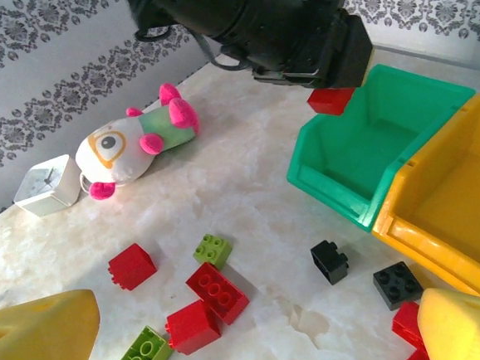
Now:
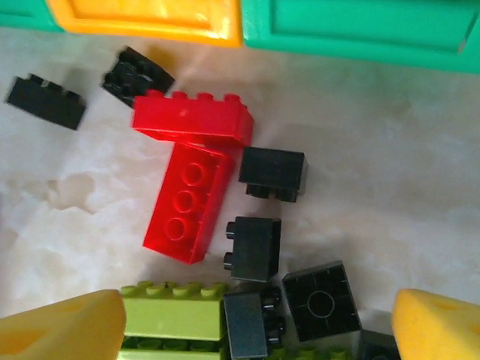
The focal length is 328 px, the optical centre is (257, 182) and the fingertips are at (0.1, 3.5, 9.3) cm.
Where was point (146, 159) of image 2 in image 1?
[376, 337]
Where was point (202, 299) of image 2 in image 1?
out of view
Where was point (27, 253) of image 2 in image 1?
[255, 343]
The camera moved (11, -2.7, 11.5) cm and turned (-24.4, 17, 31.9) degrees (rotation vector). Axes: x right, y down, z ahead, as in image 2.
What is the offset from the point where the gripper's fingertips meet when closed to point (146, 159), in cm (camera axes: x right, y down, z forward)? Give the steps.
In image 1: (376, 337)
Lens distortion: small
With the camera's turn undone = (376, 337) rotated by (24.4, -17, -31.9) degrees = (292, 139)
Shift in x = 292 − 146 = 146 px
Pixels from centre = 292 − 257 = 35 px
Depth = (focal length × move right − pixels from centre × move ahead) ÷ shift = (328 × 11 − 35 × 11.5) ÷ 146 = (3608 − 402.5) ÷ 146 = 3205.5 ÷ 146 = 22.0 cm
Right of the camera = (x − centre x) × depth ÷ focal length = (146 − 257) × 22.0 ÷ 328 = -7.4 cm
Down from the camera = (y − centre y) × depth ÷ focal length = (159 − 182) × 22.0 ÷ 328 = -1.5 cm
From the fingertips = (right, down, depth) − fingertips = (-7.4, -1.5, 22.0) − (0.1, 3.5, 9.3) = (-7.5, -5.0, 12.7) cm
Between the fingers? no
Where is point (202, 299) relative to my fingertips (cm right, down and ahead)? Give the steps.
In image 1: out of view, so can't triangulate
Estimated depth ≈ 16.7 cm
Right of the camera = (x − centre x) × depth ÷ focal length = (202 − 257) × 16.7 ÷ 328 = -2.8 cm
Down from the camera = (y − centre y) × depth ÷ focal length = (299 − 182) × 16.7 ÷ 328 = 6.0 cm
From the fingertips = (right, down, depth) − fingertips = (-2.8, 6.0, 16.7) − (0.1, 3.5, 9.3) = (-2.9, 2.5, 7.4) cm
Between the fingers? no
